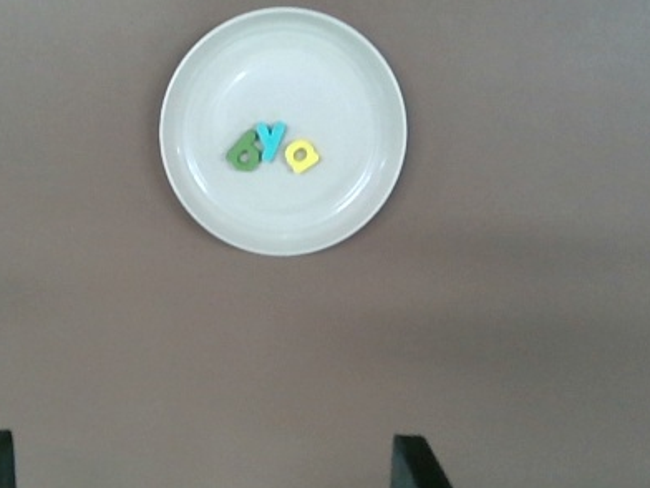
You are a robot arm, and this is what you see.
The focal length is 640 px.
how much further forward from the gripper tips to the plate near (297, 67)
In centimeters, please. 37.8 centimeters
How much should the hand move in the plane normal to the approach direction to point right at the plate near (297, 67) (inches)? right 2.1 inches / up 5.4 inches
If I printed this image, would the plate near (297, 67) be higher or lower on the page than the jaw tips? higher
